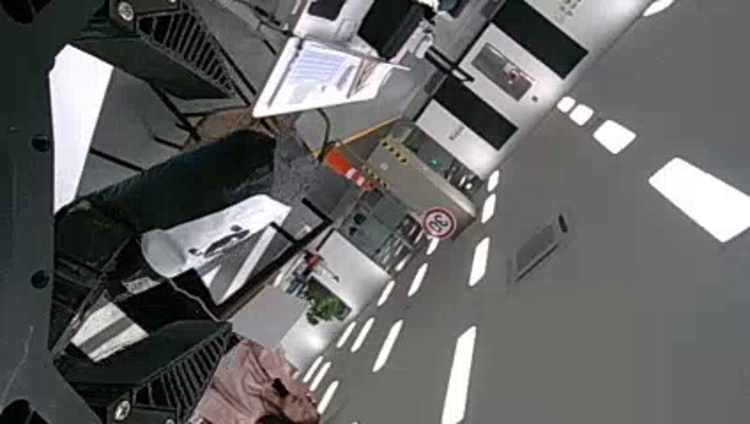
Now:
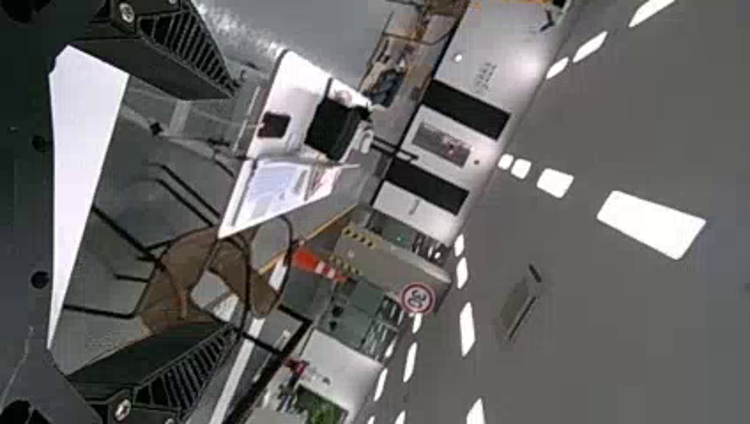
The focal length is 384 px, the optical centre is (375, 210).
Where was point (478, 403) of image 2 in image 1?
[471, 330]
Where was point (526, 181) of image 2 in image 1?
[583, 129]
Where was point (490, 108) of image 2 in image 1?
[568, 40]
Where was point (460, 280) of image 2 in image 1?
[485, 214]
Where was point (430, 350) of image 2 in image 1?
[439, 273]
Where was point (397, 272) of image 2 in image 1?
[424, 194]
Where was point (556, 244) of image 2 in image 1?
[594, 200]
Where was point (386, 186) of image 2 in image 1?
[433, 105]
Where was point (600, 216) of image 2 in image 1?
[652, 180]
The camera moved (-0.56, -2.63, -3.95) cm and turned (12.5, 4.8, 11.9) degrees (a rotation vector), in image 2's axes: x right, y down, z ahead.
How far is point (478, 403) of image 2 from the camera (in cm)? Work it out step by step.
Match in image 1: (471, 330)
Lens distortion: small
With the camera's turn undone = (471, 330) rotated by (-12.5, -4.8, -11.9) degrees = (478, 404)
Parallax in y = 404 - 403 = 1 px, too small to triangulate
Estimated depth ≈ 398.0 cm
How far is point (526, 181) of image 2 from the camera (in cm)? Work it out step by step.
Match in image 1: (583, 129)
Lens distortion: small
With the camera's turn undone = (583, 129) rotated by (-12.5, -4.8, -11.9) degrees = (526, 180)
Parallax in y = 180 - 181 = -1 px, too small to triangulate
Estimated depth ≈ 620.8 cm
